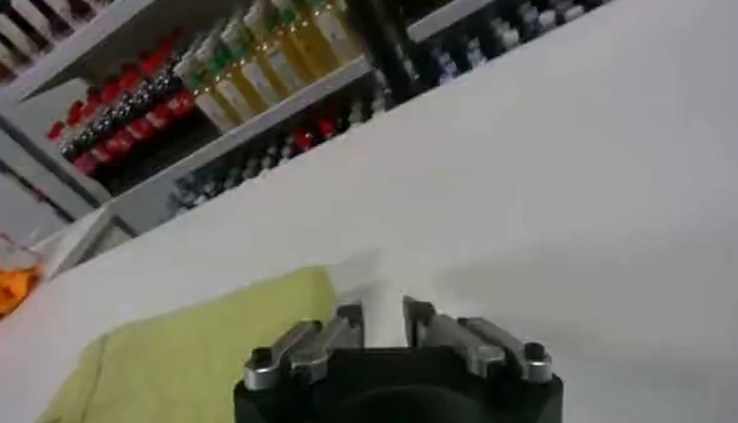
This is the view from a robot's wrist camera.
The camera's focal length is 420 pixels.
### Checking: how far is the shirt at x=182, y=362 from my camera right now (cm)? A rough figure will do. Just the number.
35

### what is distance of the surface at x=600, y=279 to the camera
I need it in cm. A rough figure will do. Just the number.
21

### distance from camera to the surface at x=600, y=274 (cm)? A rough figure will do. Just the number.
22

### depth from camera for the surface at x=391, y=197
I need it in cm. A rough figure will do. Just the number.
37

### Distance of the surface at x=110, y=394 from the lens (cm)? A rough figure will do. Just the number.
36

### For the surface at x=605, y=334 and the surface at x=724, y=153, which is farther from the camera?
surface at x=724, y=153

